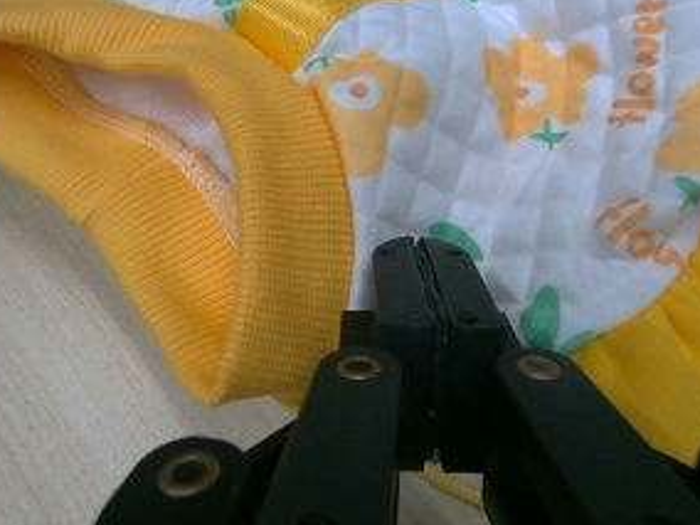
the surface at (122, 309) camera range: 13.0 cm.
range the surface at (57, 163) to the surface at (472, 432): 9.6 cm.
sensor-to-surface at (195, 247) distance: 10.4 cm.
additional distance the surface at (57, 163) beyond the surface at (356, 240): 2.2 cm.
